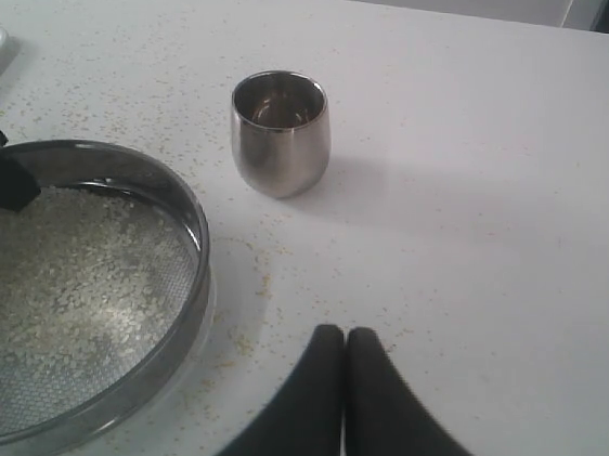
the sieve camera range: 36.9 cm
the small steel cup z-depth: 36.3 cm
estimated width of the small steel cup: 6.9 cm
